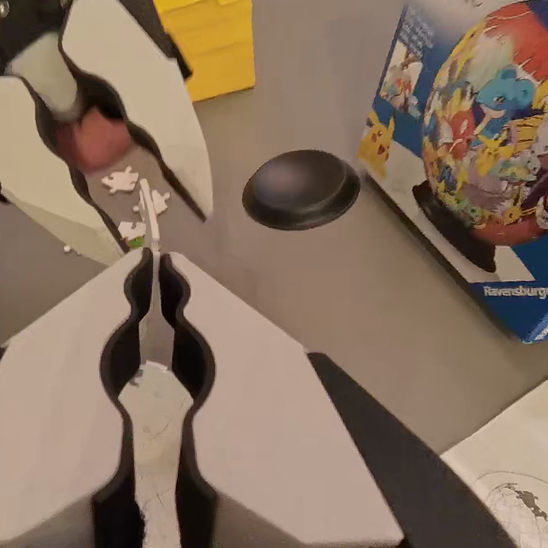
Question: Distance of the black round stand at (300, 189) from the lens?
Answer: 42.0 centimeters

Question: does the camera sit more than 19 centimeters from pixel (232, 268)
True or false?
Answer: true

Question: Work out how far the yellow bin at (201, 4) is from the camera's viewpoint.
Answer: 47.1 centimeters

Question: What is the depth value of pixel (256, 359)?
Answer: 9.4 centimeters

